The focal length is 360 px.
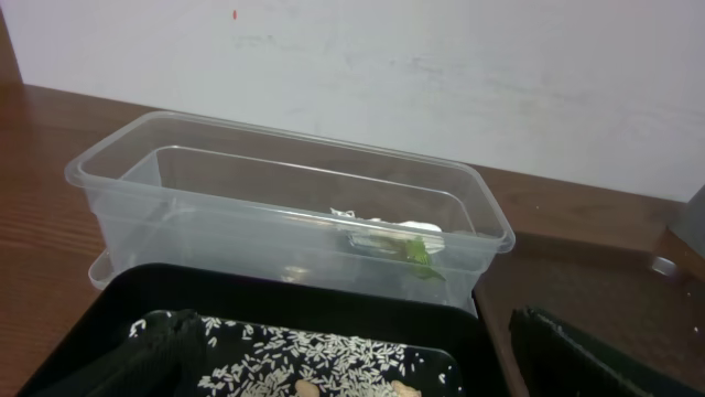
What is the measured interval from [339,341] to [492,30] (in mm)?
472

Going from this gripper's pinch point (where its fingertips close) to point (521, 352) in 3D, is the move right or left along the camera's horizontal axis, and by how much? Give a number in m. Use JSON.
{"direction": "right", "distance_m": 0.041}

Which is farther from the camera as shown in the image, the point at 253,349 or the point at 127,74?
the point at 127,74

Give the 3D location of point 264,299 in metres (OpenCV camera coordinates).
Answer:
(-0.067, 0.074, 0.264)

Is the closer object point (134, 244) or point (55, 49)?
point (134, 244)

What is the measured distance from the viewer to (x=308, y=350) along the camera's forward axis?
26.2 centimetres

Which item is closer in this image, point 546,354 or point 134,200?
point 546,354

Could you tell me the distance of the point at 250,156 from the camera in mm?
351

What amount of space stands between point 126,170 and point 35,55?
44.8 cm

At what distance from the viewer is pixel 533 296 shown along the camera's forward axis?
14.09 inches

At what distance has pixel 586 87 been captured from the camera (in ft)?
1.796

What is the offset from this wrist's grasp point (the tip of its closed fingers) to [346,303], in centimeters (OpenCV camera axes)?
(-0.6, 4.4, 17.0)

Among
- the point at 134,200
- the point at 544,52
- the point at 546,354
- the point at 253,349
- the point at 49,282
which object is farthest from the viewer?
the point at 544,52

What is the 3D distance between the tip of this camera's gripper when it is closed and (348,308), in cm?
17.9

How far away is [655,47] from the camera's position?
517 mm

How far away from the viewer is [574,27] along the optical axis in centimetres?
50.5

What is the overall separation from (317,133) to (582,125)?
0.433 m

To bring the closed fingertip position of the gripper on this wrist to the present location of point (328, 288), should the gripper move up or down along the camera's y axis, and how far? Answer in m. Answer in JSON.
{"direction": "down", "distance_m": 0.035}

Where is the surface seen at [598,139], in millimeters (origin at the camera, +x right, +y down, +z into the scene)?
(405, -99, 590)

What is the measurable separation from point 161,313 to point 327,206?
0.588 ft

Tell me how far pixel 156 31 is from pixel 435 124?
1.466 feet

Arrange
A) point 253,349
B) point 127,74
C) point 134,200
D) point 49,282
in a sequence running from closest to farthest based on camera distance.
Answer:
point 134,200
point 253,349
point 49,282
point 127,74

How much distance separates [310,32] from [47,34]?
395 mm

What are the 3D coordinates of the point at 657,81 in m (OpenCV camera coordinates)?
(0.461, -0.180, 0.540)

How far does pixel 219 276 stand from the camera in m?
0.255

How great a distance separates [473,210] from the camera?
321 mm

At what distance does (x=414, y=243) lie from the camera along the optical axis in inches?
9.82
